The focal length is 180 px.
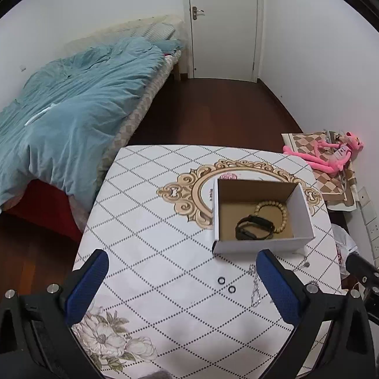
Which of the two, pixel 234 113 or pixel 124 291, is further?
pixel 234 113

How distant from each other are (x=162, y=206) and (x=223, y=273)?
18.6 centimetres

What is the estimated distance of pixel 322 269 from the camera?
0.272 meters

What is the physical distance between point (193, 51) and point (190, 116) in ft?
3.819

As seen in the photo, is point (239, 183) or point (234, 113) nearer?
point (239, 183)

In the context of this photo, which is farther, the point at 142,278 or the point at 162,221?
the point at 162,221

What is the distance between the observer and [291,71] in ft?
3.830

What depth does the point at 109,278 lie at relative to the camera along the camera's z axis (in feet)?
0.921

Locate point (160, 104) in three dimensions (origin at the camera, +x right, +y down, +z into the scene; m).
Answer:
(-0.273, -0.842, 1.607)

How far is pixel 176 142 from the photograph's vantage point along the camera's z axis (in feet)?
4.004

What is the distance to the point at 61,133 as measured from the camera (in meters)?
0.340

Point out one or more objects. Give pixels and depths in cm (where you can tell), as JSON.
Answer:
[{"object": "black band", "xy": [253, 229]}, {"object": "open cardboard box", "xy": [219, 210]}, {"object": "table", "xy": [150, 233], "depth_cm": 33.9}, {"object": "blue duvet", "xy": [63, 123], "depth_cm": 34.9}, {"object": "wooden bead bracelet", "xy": [285, 211]}]

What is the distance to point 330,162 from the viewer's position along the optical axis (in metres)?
0.727

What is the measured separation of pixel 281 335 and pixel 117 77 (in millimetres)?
948

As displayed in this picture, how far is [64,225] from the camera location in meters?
0.486

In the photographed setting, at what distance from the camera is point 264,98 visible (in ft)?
5.748

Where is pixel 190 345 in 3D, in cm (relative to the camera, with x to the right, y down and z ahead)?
(0.5, 25.3, 21.0)

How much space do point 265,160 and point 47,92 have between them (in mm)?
1553
